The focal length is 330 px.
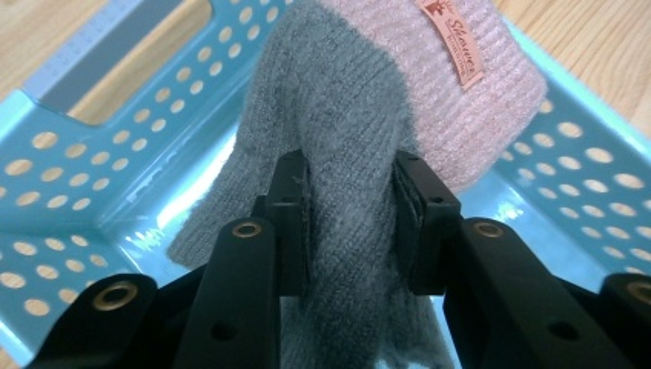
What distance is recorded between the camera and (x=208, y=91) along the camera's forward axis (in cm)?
19.4

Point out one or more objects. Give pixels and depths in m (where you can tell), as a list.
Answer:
- small sewn label [452,40]
- blue perforated basket [68,162]: 0.156 m

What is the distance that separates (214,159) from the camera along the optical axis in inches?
8.06

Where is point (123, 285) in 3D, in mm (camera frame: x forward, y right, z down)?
(61, -38, 19)

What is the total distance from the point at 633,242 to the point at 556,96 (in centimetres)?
8.9

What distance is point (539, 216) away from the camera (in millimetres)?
196

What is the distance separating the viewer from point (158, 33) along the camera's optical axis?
143 millimetres

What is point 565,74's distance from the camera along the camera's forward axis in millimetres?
122

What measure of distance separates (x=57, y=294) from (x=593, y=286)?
0.912 ft

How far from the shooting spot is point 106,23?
126 mm

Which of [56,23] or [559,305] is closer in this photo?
[559,305]

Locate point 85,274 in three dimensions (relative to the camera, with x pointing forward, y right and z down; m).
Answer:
(0.167, -0.121, 0.045)

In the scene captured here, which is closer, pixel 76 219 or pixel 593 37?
pixel 76 219

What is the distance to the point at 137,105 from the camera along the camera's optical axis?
163 mm

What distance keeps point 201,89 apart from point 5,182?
97mm

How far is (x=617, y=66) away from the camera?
8.13 inches

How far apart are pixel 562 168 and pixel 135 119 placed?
209 mm
